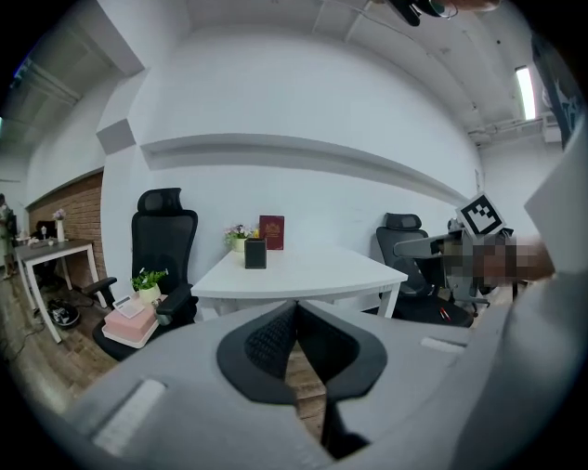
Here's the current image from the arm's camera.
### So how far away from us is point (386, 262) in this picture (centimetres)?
Roughly 95.2cm

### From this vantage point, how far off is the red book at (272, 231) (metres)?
Roughly 0.886m

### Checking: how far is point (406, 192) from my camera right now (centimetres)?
Roughly 117.2cm

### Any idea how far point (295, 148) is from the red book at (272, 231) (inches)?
Roughly 25.0in

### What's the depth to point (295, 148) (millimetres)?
Roughly 927mm

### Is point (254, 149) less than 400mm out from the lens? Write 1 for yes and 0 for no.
0

